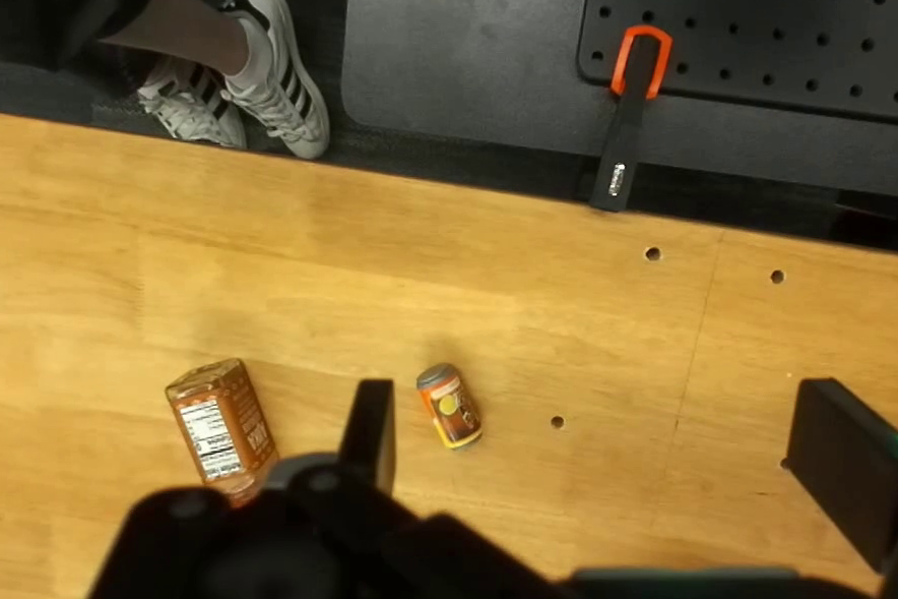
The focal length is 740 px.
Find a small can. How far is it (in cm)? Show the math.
Pixel: (451, 408)
Opposite edges: (431, 367), (469, 443)
Span in the image = √((469 − 431)² + (443 − 367)²) = 85 px
Physical span ≈ 5.8 cm
Depth = focal length × physical span / span in the image = 740 × 5.8 / 85 = 50.5 cm
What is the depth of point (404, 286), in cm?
50.7
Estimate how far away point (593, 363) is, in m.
0.508
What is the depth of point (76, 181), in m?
0.511
